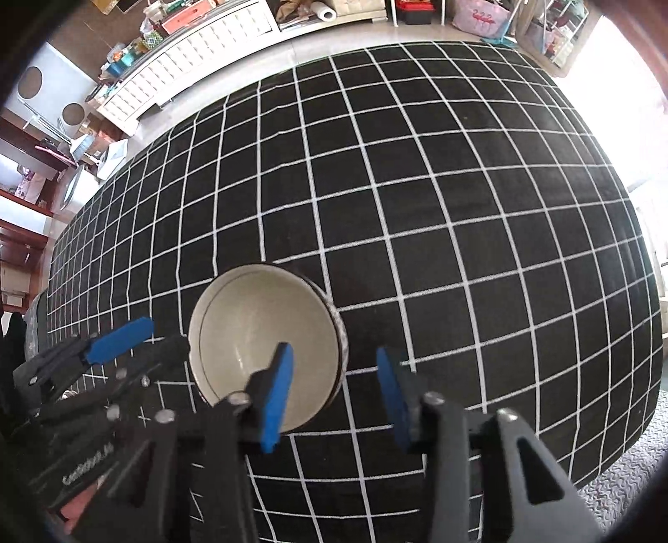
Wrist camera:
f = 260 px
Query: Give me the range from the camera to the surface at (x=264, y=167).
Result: The surface at (x=264, y=167) sits 225 mm from the camera.
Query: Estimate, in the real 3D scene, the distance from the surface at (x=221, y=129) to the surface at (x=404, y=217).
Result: The direct distance between the surface at (x=221, y=129) and the surface at (x=404, y=217) works out to 249 mm.
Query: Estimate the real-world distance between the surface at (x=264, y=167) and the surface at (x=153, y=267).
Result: The distance of the surface at (x=264, y=167) from the surface at (x=153, y=267) is about 168 mm.
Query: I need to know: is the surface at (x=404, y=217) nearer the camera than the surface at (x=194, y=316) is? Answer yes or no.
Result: No.
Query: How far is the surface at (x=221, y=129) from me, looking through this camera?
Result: Along the camera's viewing axis, the surface at (x=221, y=129) is 252 mm out.
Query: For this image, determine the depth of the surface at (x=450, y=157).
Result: The camera depth at the surface at (x=450, y=157) is 189 mm.
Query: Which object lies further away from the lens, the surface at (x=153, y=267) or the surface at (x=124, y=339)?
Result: Ranking the surface at (x=153, y=267) and the surface at (x=124, y=339) by depth, the farther comes out as the surface at (x=153, y=267).
